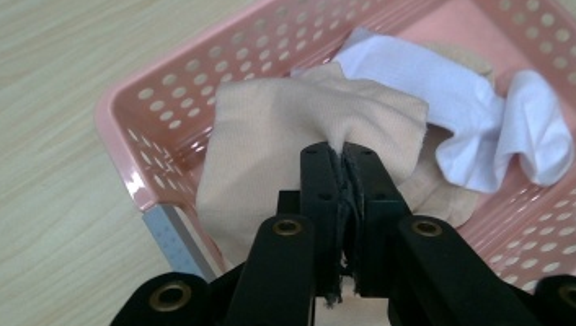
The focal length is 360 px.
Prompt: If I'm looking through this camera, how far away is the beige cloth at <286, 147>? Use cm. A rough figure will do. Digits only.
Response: 15

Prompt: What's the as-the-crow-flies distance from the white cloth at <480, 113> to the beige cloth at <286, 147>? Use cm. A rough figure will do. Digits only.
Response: 15

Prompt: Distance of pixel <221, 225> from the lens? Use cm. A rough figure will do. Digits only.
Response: 15

